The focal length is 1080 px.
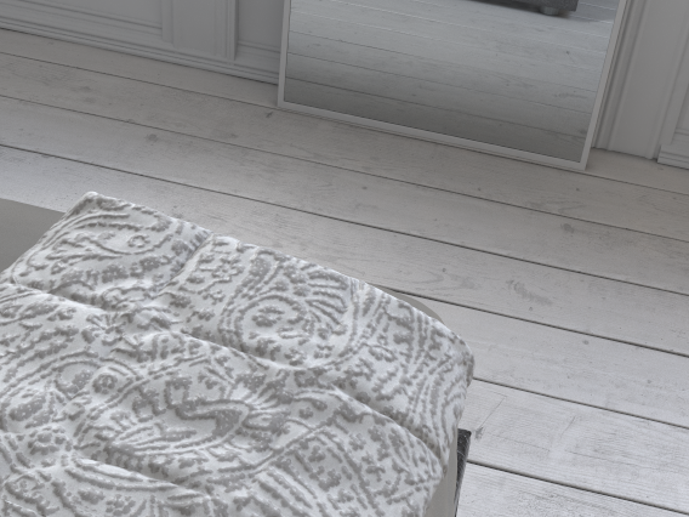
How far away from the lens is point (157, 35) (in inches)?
96.4

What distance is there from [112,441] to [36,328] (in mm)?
136

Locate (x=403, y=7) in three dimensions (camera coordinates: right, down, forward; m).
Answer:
(0.12, -0.50, 2.14)

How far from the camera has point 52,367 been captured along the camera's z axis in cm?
78

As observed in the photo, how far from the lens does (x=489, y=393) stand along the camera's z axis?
1.66m

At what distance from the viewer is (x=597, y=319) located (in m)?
1.83

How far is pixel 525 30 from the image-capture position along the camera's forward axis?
2.10 meters

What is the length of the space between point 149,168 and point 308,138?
0.34 meters

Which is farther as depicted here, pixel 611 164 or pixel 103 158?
pixel 611 164

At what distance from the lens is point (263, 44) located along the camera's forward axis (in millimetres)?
2400

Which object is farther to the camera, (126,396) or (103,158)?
(103,158)

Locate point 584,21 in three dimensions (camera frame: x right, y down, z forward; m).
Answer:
(0.46, -0.46, 2.06)

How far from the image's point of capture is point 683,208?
2132mm

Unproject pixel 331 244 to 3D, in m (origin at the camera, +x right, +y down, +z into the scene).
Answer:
(-0.02, -0.03, 1.94)

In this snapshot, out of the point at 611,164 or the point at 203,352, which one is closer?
the point at 203,352

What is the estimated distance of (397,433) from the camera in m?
0.80

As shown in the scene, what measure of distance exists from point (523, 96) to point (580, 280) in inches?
17.9

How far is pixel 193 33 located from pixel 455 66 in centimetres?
62

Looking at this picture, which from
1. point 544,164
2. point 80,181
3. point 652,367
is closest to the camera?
point 652,367

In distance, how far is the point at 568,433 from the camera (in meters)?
1.60

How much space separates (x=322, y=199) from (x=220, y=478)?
1.37 metres

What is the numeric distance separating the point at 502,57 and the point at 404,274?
0.54 metres

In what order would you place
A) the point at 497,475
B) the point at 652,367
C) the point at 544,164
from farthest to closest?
the point at 544,164 > the point at 652,367 > the point at 497,475
